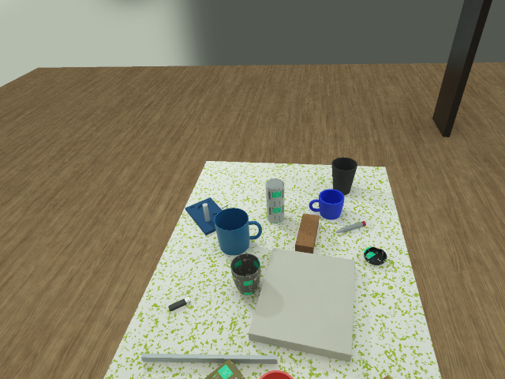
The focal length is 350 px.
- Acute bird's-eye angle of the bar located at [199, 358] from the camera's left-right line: 3 degrees
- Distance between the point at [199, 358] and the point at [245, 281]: 7.3 inches
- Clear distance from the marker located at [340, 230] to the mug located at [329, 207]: 1.8 inches
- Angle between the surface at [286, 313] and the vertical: 90 degrees
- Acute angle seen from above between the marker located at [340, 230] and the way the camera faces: 73 degrees
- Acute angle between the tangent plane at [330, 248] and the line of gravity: 90 degrees
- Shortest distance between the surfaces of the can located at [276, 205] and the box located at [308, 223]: 2.2 inches
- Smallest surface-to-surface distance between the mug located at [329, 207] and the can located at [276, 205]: 3.0 inches
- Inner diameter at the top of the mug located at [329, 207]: 2.6 inches
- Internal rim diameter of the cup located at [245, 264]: 2.7 inches
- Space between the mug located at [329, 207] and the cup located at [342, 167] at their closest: 2.1 inches
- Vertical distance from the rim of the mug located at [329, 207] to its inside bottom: 2.3 inches
